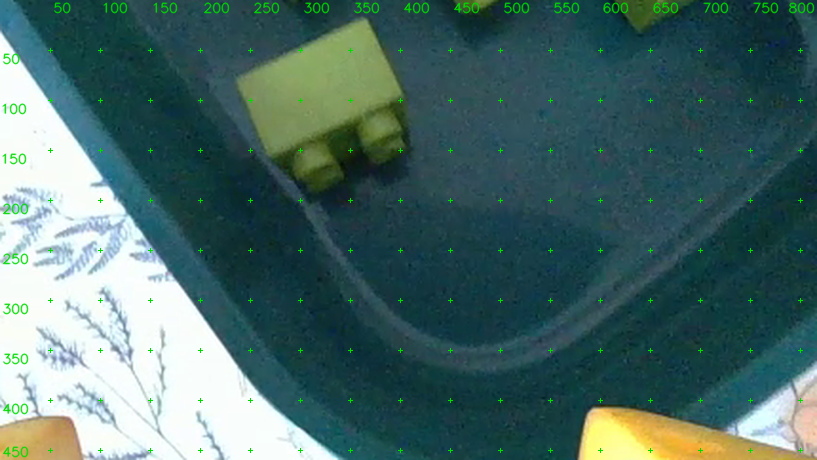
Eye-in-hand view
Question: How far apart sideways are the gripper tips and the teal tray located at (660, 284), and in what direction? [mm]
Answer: right: 75

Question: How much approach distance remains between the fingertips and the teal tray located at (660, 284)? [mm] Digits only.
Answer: 69

